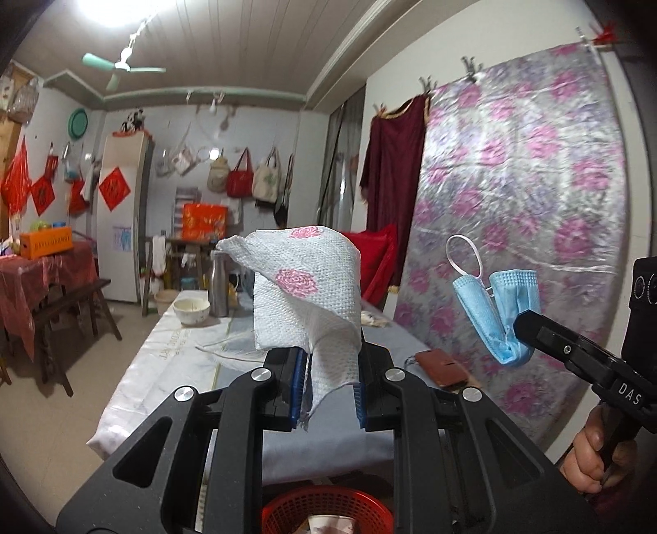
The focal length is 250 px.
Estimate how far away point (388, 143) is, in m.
1.253
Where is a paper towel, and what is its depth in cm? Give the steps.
Pixel: (306, 290)
Edge pixels: (255, 333), (359, 292)
Apparent span = √((359 − 255)² + (333 − 292)²) = 112 px
Real span ≈ 5.3 cm
Distance = focal length × real span / apparent span = 250 × 5.3 / 112 = 11.8 cm
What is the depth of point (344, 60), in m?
1.376
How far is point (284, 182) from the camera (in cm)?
251.6
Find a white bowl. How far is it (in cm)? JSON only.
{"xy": [192, 312], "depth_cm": 62.5}
